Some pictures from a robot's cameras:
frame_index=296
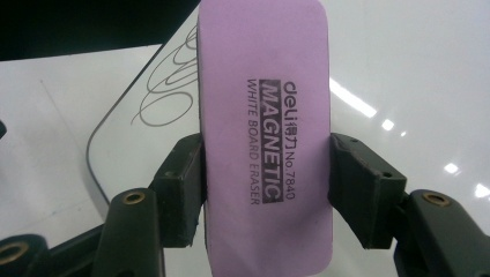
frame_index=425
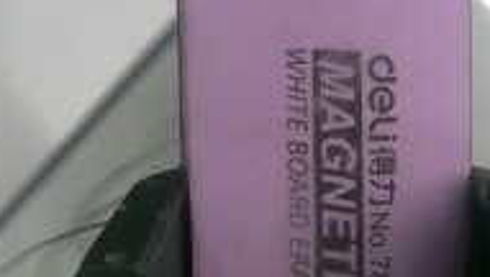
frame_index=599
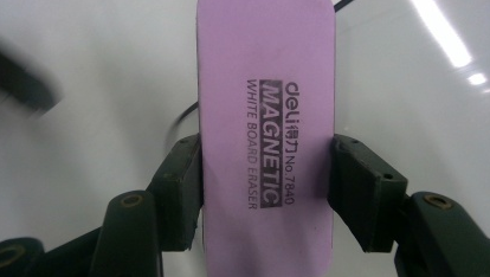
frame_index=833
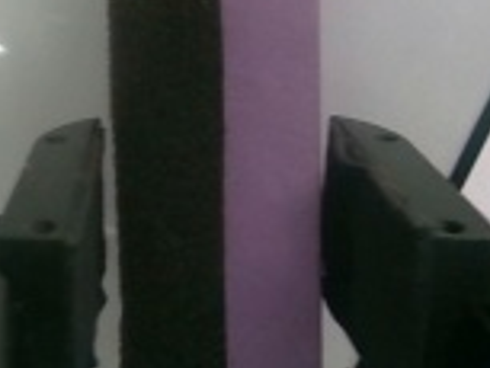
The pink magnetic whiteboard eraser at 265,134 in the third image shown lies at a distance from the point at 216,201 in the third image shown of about 2.9 centimetres.
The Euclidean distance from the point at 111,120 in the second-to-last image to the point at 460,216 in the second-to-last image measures 19.3 centimetres.
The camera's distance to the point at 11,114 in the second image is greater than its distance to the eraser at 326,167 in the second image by 23.4 centimetres.
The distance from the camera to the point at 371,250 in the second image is 8.8 centimetres.
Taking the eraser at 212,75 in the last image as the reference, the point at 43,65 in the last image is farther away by 5.3 centimetres.
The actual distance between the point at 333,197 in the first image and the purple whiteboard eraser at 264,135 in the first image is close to 3.4 centimetres.
